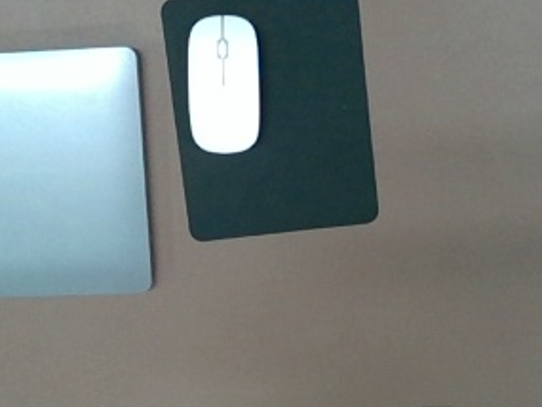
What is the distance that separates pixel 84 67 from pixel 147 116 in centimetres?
6.6

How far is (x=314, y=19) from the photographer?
61.0 cm

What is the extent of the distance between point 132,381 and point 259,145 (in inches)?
9.59

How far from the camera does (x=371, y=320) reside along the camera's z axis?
662 mm

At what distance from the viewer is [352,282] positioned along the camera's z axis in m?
0.655

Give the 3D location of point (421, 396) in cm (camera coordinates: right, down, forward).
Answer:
(13.5, 17.3, 67.6)

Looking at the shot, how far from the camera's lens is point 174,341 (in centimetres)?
66.4

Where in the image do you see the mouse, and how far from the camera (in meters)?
(225, 82), 0.611 meters

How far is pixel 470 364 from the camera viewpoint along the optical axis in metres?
0.671

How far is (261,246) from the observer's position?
25.51 inches

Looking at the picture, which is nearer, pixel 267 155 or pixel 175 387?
pixel 267 155

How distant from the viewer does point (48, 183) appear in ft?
2.062

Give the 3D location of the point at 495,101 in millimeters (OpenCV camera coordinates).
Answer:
(189, -87, 626)

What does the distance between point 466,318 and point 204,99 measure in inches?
11.82

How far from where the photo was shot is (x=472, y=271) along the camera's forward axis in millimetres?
654

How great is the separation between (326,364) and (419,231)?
146 millimetres

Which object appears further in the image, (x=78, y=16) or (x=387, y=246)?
(x=387, y=246)

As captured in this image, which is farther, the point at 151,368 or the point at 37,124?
the point at 151,368
